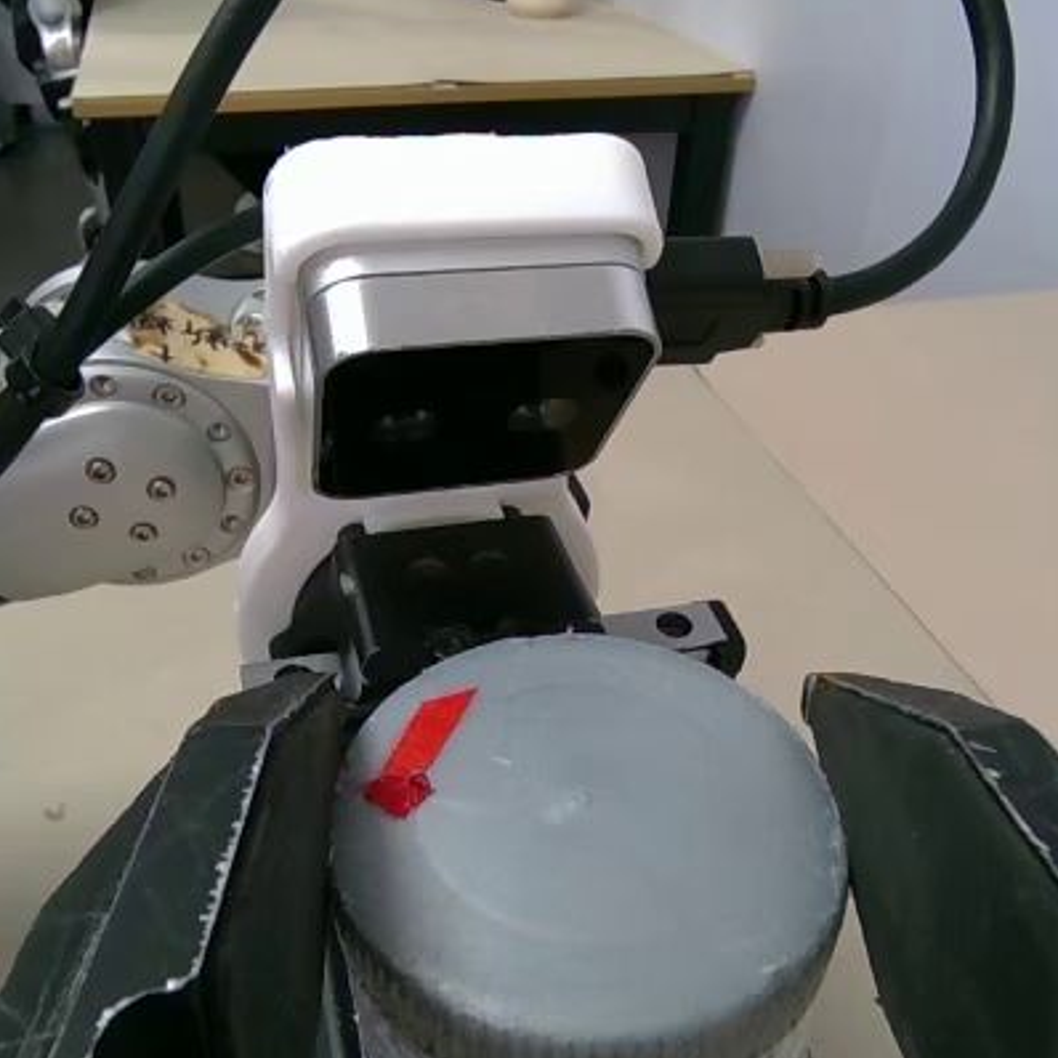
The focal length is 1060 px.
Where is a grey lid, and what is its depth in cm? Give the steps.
Position in the image: (599, 923)
Edges: (336, 871), (844, 871)
Span in pixels = 844 - 336 = 508 px
Physical span ≈ 4.3 cm
Depth = focal length · physical span / span in pixels = 1060 · 4.3 / 508 = 9.0 cm
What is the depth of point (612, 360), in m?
0.13
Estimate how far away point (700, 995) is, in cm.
8.0
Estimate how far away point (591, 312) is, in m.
0.13
